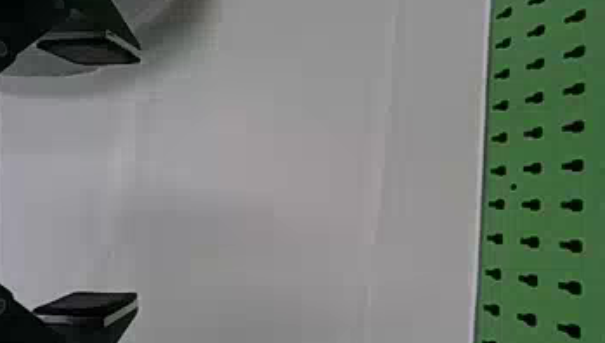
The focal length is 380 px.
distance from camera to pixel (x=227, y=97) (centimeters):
37.8
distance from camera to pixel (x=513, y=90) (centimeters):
53.9
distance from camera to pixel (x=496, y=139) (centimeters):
55.8
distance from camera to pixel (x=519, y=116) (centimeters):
52.8
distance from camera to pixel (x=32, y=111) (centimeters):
29.9
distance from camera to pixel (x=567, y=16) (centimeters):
49.0
